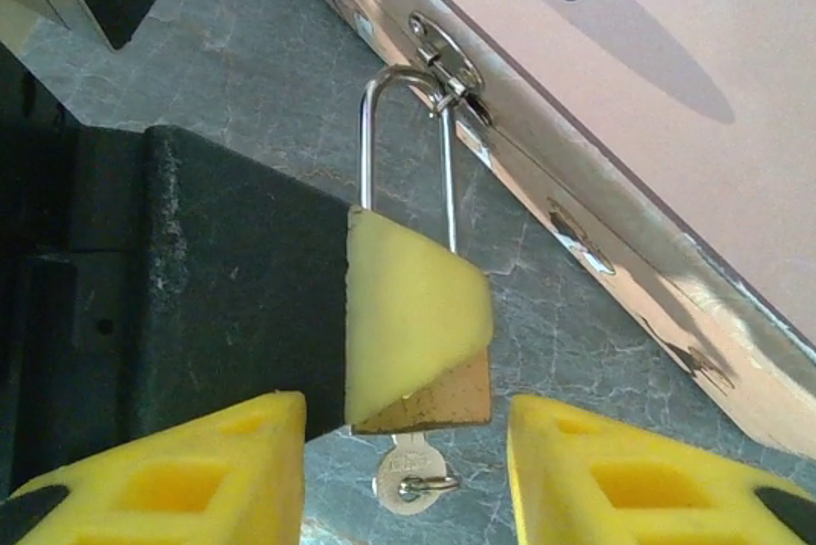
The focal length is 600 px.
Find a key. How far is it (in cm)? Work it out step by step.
Pixel: (411, 480)
Endpoints: (377, 496), (438, 452)
Size in the image = √((438 - 377)² + (496 - 452)²) = 75 px
Real size ≈ 1.5 cm
Depth = focal length × real size / size in the image = 600 × 1.5 / 75 = 12.0 cm
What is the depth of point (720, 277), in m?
0.098
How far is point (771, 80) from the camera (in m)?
0.106
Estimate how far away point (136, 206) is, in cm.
9.6
